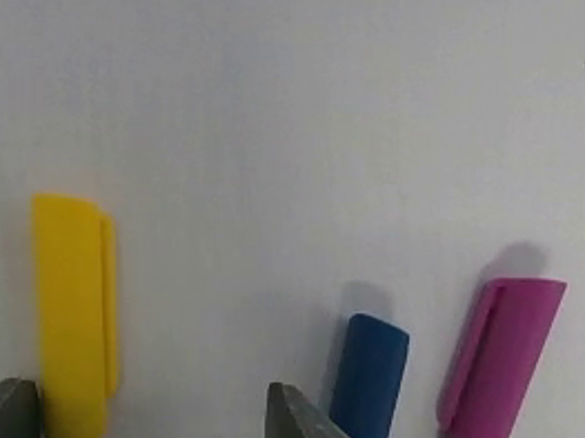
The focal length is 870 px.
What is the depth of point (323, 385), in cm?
16.7
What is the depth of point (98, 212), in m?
0.14
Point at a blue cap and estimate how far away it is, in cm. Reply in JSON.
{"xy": [377, 347], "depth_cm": 16.0}
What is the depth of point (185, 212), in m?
0.16
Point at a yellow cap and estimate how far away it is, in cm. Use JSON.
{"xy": [76, 270], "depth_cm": 14.4}
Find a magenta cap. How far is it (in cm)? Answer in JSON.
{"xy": [514, 307], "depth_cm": 17.0}
